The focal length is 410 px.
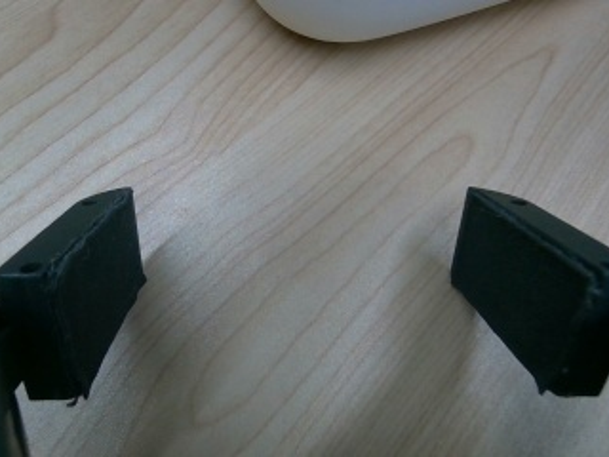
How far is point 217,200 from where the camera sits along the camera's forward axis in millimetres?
116

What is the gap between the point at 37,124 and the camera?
0.120 metres

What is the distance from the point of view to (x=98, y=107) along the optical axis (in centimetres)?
12.4

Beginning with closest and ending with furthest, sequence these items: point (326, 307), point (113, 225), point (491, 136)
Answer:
point (113, 225), point (326, 307), point (491, 136)

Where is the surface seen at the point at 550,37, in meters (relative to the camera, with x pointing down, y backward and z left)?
(-0.069, -0.154, -0.088)

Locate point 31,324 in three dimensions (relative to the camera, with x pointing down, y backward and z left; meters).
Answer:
(0.014, -0.059, 0.041)

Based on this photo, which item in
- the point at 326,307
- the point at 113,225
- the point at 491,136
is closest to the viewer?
the point at 113,225

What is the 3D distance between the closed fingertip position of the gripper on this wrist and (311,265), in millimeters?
16

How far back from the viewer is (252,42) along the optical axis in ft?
0.459

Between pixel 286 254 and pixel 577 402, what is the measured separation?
7.7 cm

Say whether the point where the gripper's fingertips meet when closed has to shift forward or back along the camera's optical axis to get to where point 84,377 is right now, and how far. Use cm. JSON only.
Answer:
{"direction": "back", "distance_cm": 4.1}

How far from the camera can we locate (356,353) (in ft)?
0.339

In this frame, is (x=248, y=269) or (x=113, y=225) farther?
(x=248, y=269)

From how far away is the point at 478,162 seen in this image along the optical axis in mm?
130

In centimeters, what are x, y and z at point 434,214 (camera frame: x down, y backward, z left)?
(-0.4, -12.1, -3.7)

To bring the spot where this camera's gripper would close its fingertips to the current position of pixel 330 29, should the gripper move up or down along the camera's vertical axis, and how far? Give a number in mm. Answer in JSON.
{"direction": "up", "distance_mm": 56}

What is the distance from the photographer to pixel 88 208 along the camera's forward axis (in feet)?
0.265

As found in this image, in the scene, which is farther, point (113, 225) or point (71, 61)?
point (71, 61)

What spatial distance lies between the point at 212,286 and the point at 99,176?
0.047 meters

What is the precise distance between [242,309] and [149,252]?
0.030 m

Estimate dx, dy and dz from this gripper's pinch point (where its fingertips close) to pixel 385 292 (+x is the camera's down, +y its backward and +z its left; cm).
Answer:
(2.1, -0.3, -2.5)

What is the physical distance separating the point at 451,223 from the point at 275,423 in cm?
7.2

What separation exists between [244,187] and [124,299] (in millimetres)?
48

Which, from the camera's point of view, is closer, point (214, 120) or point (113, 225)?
point (113, 225)

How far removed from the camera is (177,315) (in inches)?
4.03

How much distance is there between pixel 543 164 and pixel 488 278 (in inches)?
2.76

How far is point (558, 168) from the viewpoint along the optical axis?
0.432ft
